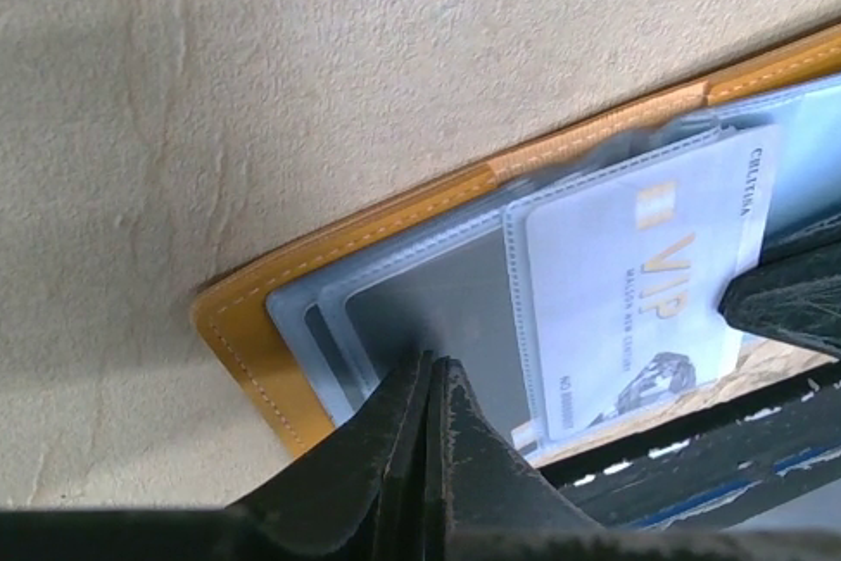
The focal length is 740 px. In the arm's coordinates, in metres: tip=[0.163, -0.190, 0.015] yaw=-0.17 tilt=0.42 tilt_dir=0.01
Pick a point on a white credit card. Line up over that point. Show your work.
White credit card: at (643, 275)
Going straight down, the gripper lands at: (410, 327)
Offset right in the picture ≈ 0.051 m
Offset up in the picture ≈ 0.004 m
Picture right, in the arm's axes = (cos(yaw), sin(yaw)) = (cos(-0.17), sin(-0.17)) = (0.986, -0.169)
Picture up, in the arm's axes = (-sin(yaw), cos(yaw)) = (0.169, 0.986)
Move = offset right × picture right + offset up × picture up = 0.051 × (0.986, -0.169) + 0.004 × (0.169, 0.986) = (0.051, -0.005) m
Target = tip + move = (0.163, -0.190) + (0.051, -0.005) = (0.214, -0.195) m
Length of the move = √(0.051² + (-0.005)²) = 0.051 m
Lined up before the move (within 0.02 m)? 0.051 ≥ 0.02, so no
